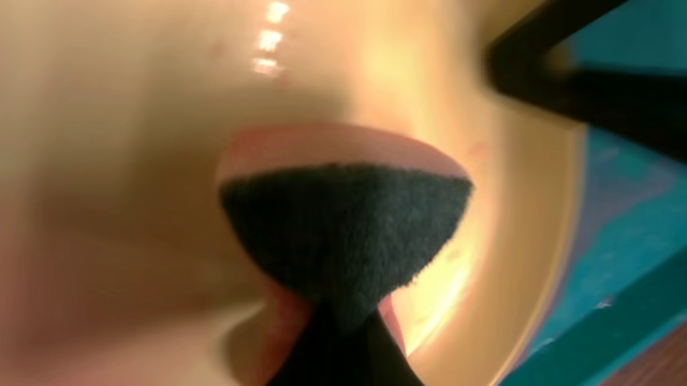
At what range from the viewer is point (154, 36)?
7.9 centimetres

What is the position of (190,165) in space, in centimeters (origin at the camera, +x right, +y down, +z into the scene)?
(-3.8, -0.7, 8.5)

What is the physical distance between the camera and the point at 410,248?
0.077m

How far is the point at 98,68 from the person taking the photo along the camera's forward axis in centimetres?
7.9

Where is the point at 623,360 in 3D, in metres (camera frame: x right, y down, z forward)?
(0.125, 0.075, 0.155)

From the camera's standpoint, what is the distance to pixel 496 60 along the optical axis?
0.328ft

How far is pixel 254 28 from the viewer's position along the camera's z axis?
8.3 centimetres

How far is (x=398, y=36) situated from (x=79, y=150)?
82 mm

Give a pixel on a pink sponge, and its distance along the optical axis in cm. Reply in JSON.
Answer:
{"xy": [344, 232], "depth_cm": 7.2}

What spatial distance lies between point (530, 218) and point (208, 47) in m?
0.111

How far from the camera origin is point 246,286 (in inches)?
3.77

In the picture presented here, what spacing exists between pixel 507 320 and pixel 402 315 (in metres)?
0.043

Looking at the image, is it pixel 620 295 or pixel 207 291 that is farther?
pixel 620 295

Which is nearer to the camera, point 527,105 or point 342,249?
point 342,249

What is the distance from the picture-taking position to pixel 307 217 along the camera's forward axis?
73 millimetres

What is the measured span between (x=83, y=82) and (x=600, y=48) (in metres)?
0.150

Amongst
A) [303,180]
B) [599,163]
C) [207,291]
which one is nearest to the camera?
[303,180]

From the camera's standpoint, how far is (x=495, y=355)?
0.428 feet
